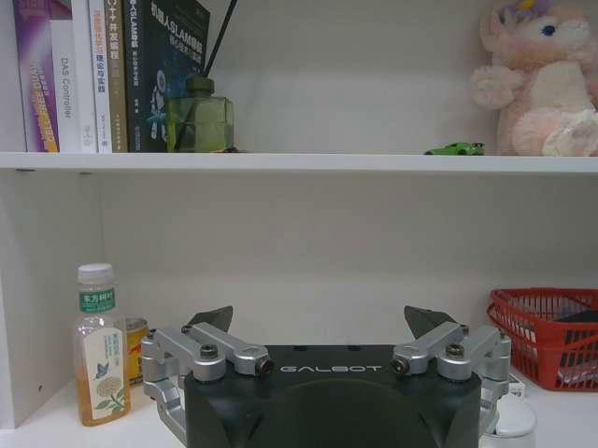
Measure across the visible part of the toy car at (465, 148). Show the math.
Physical span ~ 6.6 cm
Edge pixels: (434, 148), (484, 148)
Span in the image = 484 - 434 = 50 px
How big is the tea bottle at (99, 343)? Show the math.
Physical span ~ 20.7 cm
Edge pixels: (96, 264), (104, 423)
Span in the image = sqrt((104 - 96)**2 + (423 - 264)**2) = 159 px
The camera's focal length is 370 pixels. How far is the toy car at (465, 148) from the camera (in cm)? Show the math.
Distance from the camera = focal length * physical span / span in the image = 370 * 6.6 / 50 = 48.8 cm
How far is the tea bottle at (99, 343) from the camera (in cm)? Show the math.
Distance from the camera = focal length * physical span / span in the image = 370 * 20.7 / 159 = 48.2 cm
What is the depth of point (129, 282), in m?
0.687
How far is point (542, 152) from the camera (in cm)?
49.1
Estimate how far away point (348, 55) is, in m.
0.648
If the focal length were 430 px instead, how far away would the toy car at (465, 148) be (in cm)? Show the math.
Distance from the camera = focal length * physical span / span in the image = 430 * 6.6 / 50 = 56.8 cm
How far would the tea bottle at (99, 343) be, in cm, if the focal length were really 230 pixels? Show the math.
Distance from the camera = focal length * physical span / span in the image = 230 * 20.7 / 159 = 29.9 cm
